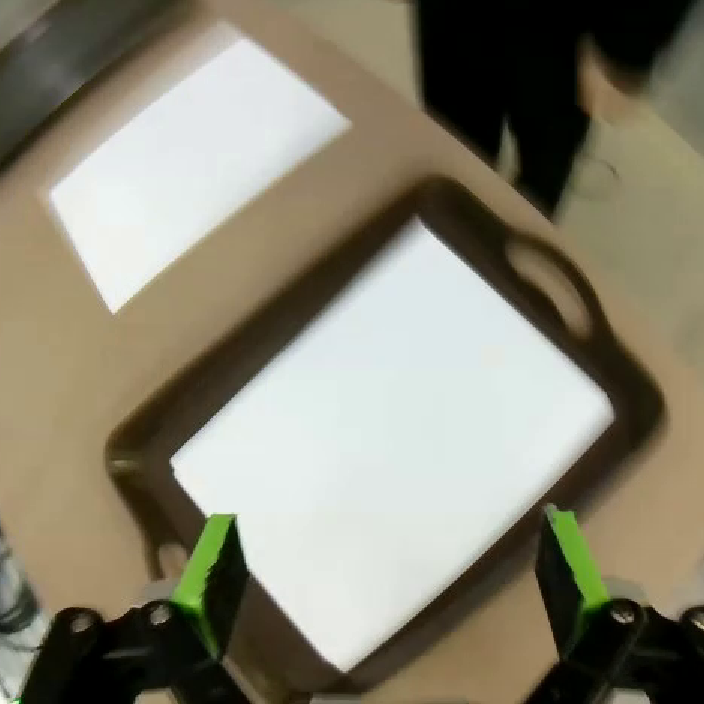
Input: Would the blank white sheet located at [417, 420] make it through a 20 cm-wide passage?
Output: no
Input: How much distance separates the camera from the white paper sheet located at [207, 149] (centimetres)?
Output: I'd say 51.9 cm.
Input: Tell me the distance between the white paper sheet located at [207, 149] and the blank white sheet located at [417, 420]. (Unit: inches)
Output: I'd say 14.0 in.
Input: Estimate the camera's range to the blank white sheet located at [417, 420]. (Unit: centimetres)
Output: I'd estimate 43.3 cm.
